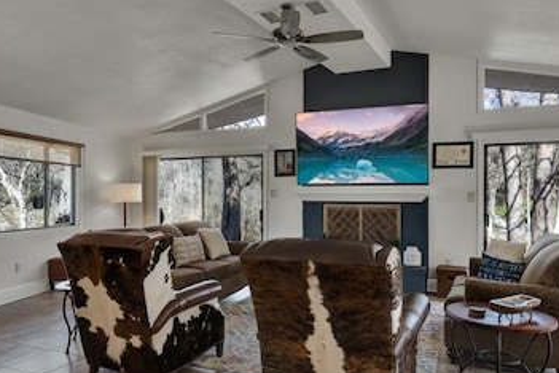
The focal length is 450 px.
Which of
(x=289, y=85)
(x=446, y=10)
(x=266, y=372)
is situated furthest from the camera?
(x=289, y=85)

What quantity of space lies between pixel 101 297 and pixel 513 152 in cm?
535

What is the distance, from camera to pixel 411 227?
632 centimetres

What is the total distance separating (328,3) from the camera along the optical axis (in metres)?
3.79

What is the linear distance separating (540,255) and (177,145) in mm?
5857

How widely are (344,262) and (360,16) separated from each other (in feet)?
10.8

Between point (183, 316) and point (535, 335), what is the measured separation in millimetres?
2591

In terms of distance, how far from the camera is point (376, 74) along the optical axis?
21.7ft

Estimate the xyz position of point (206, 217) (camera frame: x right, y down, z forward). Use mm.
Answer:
(-1275, 544, 7733)

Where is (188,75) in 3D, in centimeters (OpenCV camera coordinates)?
(-122, -148, 603)

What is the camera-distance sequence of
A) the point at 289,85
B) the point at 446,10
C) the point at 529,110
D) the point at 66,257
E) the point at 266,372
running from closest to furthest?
the point at 266,372
the point at 66,257
the point at 446,10
the point at 529,110
the point at 289,85

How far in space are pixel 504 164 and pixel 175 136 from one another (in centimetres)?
519

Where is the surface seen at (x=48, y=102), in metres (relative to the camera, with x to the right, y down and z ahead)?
(-2.99, -1.08, 5.77)

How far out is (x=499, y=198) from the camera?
606cm

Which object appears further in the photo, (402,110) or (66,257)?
(402,110)

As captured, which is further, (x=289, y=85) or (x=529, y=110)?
(x=289, y=85)

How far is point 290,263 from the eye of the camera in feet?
7.58

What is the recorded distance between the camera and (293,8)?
3844 mm

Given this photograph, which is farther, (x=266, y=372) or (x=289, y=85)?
(x=289, y=85)

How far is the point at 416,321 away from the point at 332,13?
8.95ft

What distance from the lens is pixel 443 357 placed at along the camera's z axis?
3.78 m

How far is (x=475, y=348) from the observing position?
11.2 feet

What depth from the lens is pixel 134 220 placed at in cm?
798
